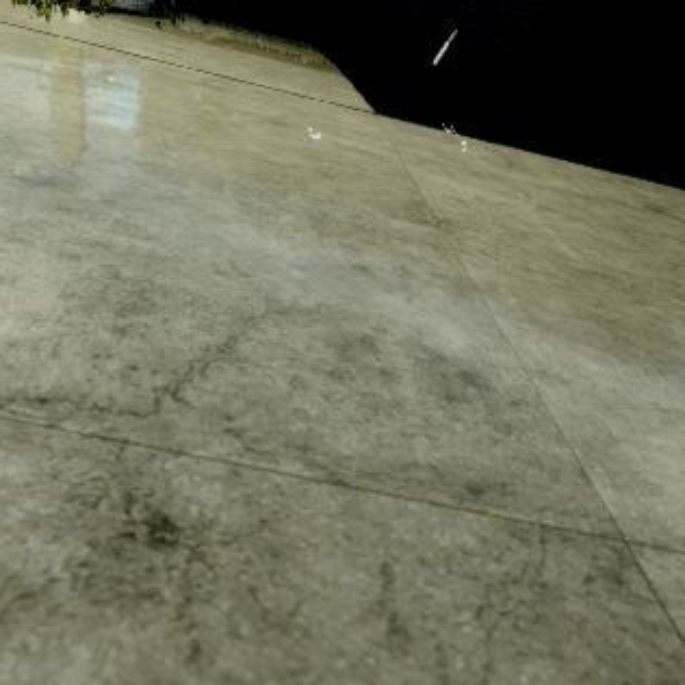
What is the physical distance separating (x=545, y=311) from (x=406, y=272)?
280 mm

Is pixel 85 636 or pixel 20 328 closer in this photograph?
pixel 85 636

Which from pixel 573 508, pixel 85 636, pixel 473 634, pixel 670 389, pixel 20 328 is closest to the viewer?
pixel 85 636

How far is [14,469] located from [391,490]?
36 centimetres

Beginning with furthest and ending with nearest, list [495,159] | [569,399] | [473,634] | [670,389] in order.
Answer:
[495,159]
[670,389]
[569,399]
[473,634]

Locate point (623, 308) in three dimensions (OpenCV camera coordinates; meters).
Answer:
(0.60, -0.06, 1.59)

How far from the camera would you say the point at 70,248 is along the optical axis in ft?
3.60

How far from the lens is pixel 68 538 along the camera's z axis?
0.51 metres

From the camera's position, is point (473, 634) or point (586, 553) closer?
point (473, 634)

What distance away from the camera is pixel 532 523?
0.70 metres

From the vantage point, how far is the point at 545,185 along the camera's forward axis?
3150 mm

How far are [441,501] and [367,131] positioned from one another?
9.56ft

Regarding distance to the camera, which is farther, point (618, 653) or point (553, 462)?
point (553, 462)

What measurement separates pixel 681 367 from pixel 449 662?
98 centimetres

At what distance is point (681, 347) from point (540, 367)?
1.48 feet

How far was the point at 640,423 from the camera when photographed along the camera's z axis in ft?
3.33

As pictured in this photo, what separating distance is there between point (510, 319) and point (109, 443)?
86 centimetres

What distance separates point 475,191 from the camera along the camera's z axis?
2.56 m

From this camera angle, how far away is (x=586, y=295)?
5.28 feet

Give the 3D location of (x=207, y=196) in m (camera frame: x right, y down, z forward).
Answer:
(-0.31, -0.31, 1.60)

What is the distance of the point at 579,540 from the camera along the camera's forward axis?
0.69 m

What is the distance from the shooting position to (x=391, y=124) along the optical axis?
154 inches

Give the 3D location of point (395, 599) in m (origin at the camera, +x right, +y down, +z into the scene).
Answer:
(0.04, 0.21, 0.54)
